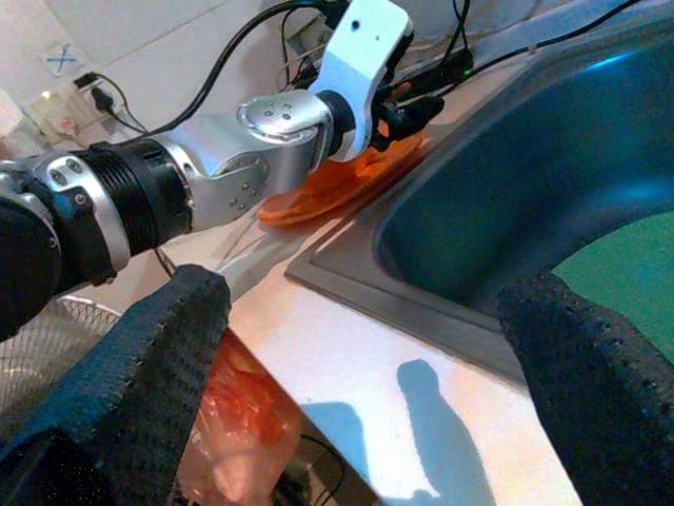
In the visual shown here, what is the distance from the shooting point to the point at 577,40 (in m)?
0.483

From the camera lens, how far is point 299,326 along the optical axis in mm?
300

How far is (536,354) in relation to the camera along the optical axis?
87 mm

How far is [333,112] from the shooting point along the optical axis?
30.0cm

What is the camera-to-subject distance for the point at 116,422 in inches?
2.36

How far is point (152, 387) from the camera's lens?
0.068m

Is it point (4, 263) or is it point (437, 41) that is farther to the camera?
point (437, 41)

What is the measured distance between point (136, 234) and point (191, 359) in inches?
6.34

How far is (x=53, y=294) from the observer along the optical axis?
201mm

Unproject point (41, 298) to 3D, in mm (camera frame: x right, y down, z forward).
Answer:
(-130, 23, 186)

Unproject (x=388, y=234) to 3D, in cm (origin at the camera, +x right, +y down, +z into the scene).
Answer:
(4.7, -1.1, 37.5)

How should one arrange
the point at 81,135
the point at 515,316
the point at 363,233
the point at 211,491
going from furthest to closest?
the point at 81,135 → the point at 211,491 → the point at 363,233 → the point at 515,316

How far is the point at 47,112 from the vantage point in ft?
2.582

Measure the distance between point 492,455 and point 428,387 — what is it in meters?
0.045

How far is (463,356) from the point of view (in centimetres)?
19.1

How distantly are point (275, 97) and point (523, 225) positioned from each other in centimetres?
30.9

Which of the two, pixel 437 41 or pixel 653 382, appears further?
pixel 437 41

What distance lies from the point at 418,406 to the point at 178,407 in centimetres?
13.2

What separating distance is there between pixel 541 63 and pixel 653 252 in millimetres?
244

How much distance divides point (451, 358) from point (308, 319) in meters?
0.129

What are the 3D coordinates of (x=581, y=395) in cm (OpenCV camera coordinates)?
(4.3, 2.6, 7.3)

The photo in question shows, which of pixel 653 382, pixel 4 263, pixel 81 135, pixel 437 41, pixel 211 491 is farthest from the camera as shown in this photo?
pixel 81 135

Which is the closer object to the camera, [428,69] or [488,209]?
[488,209]
